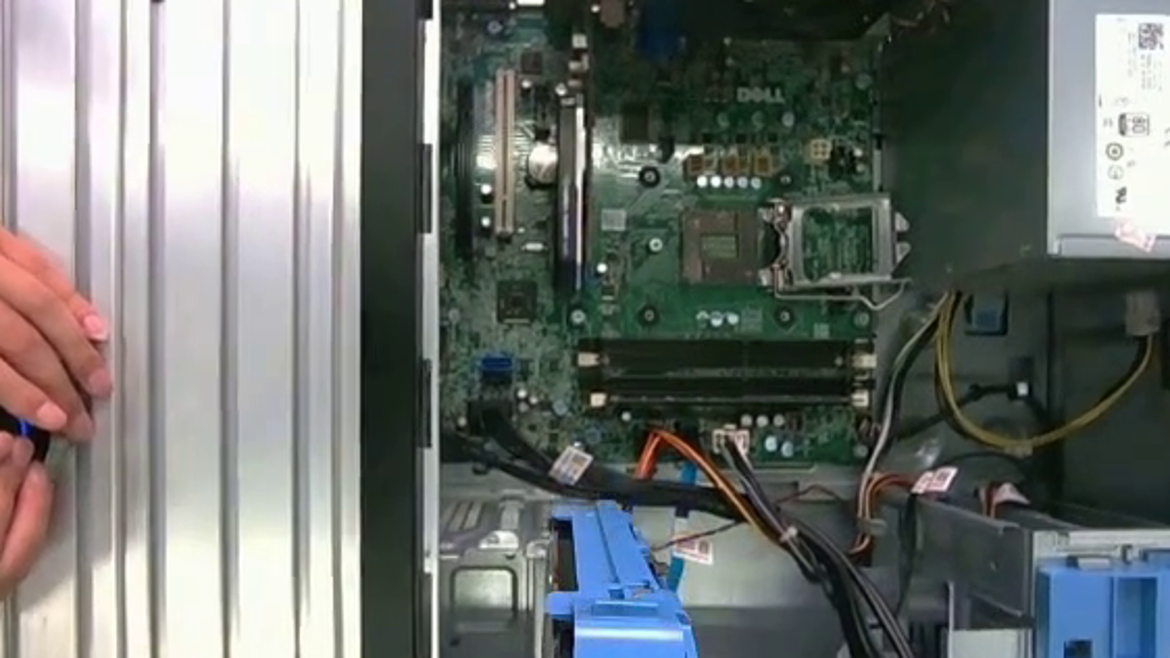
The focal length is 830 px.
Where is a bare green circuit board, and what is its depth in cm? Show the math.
Position in the image: (694, 330)
Opposite edges: (654, 422), (662, 64)
Span in pixels = √((662 − 654)² + (422 − 64)²) = 358 px
Physical span ≈ 19.5 cm
Depth = focal length × physical span ÷ span in pixels = 830 × 19.5 ÷ 358 = 45.2 cm
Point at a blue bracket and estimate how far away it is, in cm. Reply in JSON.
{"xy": [1146, 621], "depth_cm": 30.9}
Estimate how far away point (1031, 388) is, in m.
0.468
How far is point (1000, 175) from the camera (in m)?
0.348
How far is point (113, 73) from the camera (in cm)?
45.4
